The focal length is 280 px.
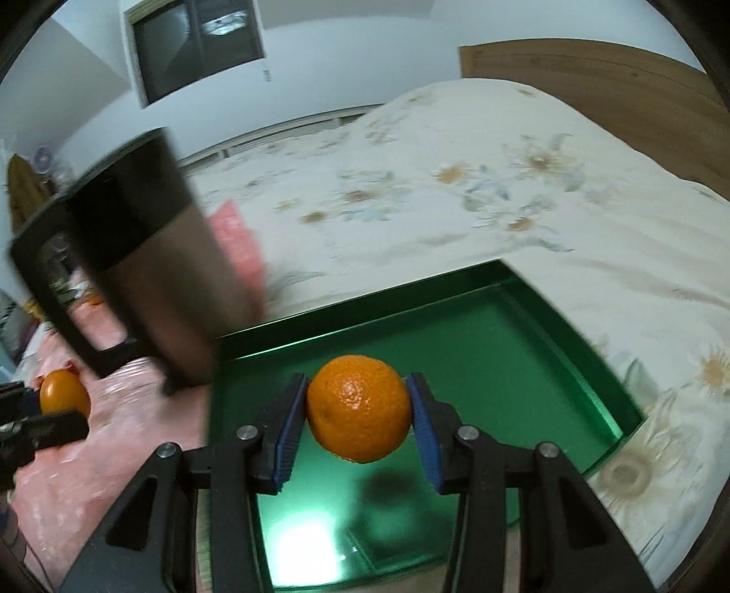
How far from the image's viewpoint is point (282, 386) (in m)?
0.226

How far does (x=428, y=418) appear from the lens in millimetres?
87

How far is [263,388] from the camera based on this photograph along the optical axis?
0.227 metres

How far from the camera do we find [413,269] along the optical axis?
0.310 meters

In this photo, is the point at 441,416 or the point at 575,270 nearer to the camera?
the point at 441,416

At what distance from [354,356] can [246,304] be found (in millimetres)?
207

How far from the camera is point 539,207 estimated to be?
0.367 m

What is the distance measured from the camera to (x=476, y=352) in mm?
223

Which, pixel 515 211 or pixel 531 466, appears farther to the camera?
pixel 515 211

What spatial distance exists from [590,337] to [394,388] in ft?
0.756

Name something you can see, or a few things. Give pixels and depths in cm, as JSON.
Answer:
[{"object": "green tray", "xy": [524, 346], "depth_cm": 21.6}]

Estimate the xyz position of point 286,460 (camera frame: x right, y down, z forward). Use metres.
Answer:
(-0.022, 0.048, 0.075)

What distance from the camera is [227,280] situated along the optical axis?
250 millimetres

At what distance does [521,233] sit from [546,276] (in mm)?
87

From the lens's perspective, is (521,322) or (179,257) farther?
(521,322)

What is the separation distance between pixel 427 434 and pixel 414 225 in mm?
343

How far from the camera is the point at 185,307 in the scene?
20.9 centimetres

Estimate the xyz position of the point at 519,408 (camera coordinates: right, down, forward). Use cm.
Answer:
(12.1, 7.7, 17.5)
